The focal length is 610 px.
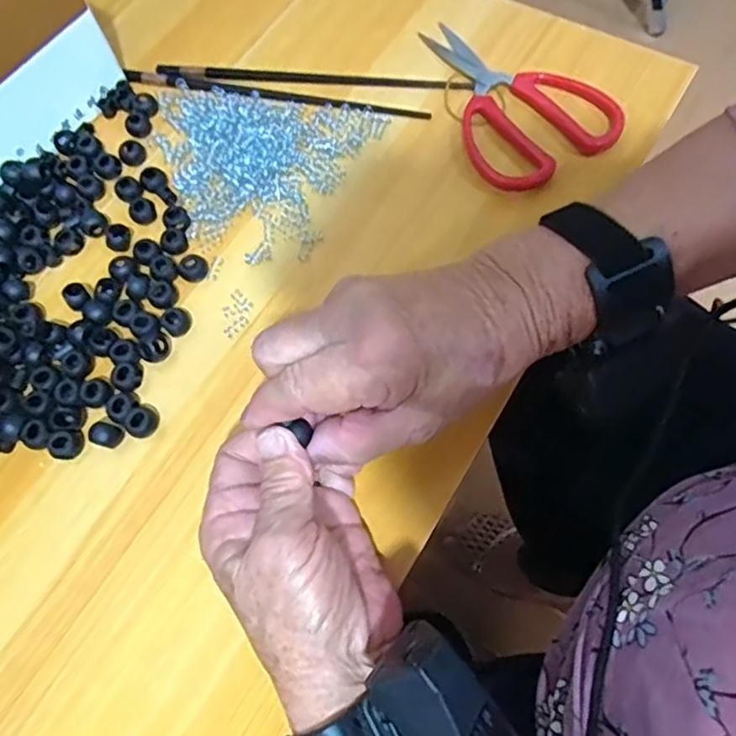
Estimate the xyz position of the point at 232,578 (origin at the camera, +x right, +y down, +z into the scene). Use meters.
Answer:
(-0.056, 0.087, 0.251)

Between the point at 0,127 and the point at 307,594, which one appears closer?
the point at 307,594

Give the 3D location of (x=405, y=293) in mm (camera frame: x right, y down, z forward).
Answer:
(16, -31, 252)

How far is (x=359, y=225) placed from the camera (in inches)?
15.80

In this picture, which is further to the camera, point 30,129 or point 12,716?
point 30,129

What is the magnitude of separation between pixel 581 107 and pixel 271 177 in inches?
8.66

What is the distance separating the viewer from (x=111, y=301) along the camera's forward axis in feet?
1.23

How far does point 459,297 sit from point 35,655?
0.28 metres

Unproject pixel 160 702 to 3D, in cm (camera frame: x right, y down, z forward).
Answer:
(-10.5, 16.9, 30.5)

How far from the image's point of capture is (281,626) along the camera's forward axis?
23.9 centimetres

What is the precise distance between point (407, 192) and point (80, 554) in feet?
0.98

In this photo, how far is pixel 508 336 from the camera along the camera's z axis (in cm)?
26.4

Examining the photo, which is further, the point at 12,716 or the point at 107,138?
the point at 107,138

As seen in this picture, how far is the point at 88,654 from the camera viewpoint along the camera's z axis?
0.31 meters

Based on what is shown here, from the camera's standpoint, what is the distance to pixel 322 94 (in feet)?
1.45

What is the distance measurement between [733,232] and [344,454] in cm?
19.4

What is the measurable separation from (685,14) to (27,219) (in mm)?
1389

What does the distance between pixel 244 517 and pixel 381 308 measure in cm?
11.4

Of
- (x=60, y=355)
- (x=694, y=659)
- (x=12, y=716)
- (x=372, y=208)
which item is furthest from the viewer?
(x=372, y=208)

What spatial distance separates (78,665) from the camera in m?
0.31

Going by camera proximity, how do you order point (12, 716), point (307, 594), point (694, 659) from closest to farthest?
1. point (307, 594)
2. point (694, 659)
3. point (12, 716)

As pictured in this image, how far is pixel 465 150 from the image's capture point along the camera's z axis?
1.367 ft

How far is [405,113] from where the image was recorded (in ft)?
1.42
